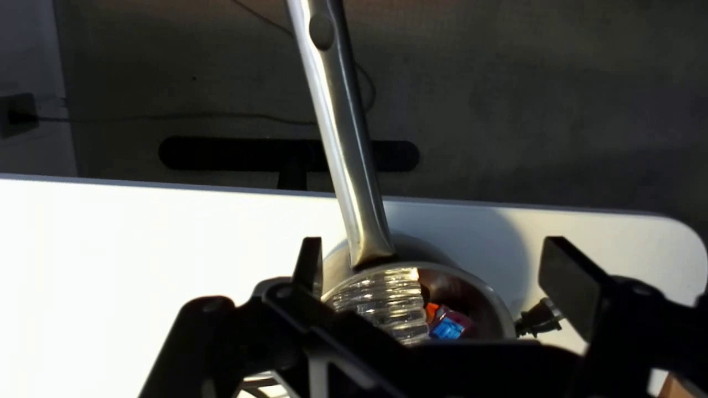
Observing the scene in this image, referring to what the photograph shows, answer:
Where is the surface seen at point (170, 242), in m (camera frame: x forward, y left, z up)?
(0.301, 0.138, -0.031)

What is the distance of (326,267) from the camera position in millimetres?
300

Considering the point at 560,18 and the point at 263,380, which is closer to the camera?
the point at 263,380

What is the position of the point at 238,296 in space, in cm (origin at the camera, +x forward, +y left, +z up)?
(32.3, 9.4, -7.5)

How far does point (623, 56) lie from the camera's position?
3.542ft

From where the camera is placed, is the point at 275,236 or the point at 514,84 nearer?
the point at 275,236

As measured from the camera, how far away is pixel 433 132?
107.7cm

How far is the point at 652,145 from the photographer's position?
116.8 cm

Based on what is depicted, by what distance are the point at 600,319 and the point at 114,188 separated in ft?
0.977

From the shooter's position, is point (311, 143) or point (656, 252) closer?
point (656, 252)

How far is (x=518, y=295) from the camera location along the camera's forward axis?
1.186 ft

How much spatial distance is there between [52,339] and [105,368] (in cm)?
4.5

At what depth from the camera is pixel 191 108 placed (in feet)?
3.232

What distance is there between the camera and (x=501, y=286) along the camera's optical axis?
356 millimetres

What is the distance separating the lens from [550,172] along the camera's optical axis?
1153 millimetres

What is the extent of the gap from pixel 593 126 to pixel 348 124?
1152mm

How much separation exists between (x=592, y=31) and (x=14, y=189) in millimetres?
1223

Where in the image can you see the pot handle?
(345,138)
